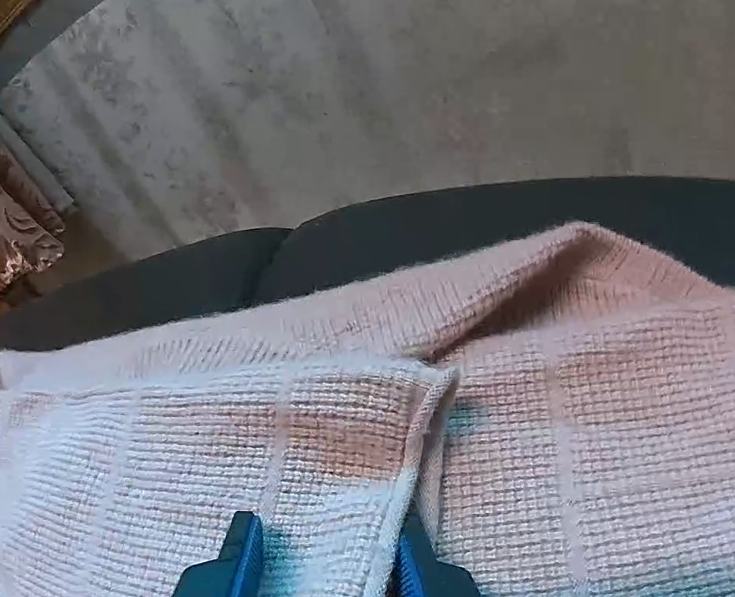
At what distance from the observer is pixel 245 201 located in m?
0.548

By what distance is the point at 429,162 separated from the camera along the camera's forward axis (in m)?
0.467

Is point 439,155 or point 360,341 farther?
point 439,155

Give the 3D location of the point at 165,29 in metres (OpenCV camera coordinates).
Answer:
(-0.193, -0.289, 0.403)

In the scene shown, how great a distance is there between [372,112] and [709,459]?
16.15 inches

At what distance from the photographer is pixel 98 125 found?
483 millimetres

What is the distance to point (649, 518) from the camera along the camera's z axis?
10.2 centimetres

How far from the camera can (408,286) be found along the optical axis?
169mm

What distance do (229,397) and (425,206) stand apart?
0.164 metres

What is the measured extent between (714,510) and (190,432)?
158 millimetres

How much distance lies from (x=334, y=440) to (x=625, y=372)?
3.65 inches

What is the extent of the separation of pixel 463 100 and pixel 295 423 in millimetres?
379

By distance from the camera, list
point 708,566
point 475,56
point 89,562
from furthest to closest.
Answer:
point 475,56
point 89,562
point 708,566

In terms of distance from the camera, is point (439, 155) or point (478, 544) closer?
point (478, 544)

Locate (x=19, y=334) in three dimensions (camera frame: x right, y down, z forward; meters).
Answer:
(-0.323, 0.019, 0.359)

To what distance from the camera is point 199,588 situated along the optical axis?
78mm

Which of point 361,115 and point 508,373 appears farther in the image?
point 361,115

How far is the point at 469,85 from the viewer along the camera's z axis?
400 mm

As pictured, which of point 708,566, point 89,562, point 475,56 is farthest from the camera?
point 475,56

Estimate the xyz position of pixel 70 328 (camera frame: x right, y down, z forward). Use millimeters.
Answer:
(-230, 14, 320)

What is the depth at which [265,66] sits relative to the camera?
1.392 ft

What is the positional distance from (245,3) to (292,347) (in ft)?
1.245

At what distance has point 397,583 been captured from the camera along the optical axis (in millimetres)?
97
